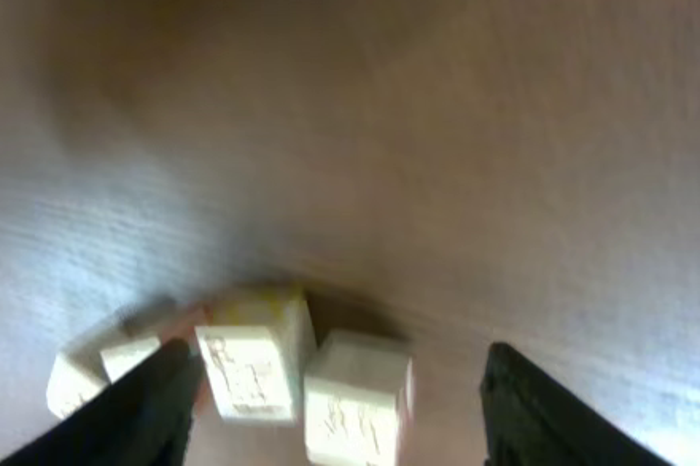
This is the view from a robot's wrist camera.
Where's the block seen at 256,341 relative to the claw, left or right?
Left
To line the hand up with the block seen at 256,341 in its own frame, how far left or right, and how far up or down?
Left by 2.5 centimeters; down by 4.5 centimeters
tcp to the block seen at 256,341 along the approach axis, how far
About 5.6 centimeters
